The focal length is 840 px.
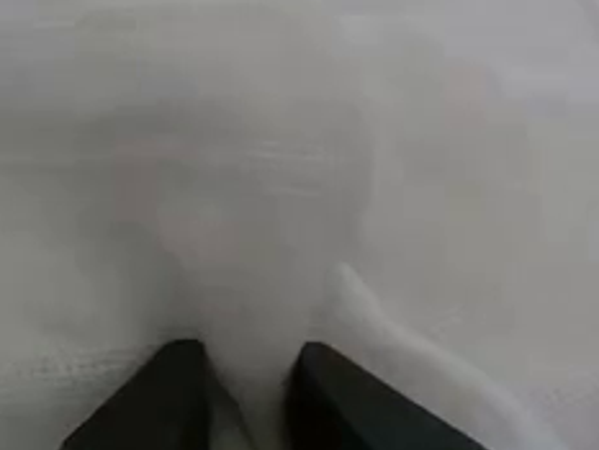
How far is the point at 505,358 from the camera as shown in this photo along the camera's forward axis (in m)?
0.126

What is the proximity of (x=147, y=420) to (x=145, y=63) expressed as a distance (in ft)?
0.170

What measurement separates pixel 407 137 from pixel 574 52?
1.57 inches

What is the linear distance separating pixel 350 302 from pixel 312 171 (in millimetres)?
19

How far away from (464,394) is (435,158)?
0.120 feet

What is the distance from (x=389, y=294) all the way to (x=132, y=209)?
3.9 centimetres

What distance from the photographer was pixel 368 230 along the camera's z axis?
0.123 m

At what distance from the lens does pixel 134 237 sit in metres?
0.108

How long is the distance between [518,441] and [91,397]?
59 millimetres

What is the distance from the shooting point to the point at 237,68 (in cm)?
11.6

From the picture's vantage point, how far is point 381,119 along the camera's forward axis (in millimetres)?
130

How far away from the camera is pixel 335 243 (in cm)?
11.7

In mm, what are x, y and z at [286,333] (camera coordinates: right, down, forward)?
(-2, 14, 110)

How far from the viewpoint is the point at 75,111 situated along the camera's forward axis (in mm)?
107

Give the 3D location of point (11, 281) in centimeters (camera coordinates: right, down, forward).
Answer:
(-3.6, 0.7, 10.1)

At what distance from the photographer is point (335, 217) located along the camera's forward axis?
0.118m

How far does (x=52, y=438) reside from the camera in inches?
3.77

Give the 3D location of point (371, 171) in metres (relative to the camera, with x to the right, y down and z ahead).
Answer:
(0.010, -0.008, 0.125)
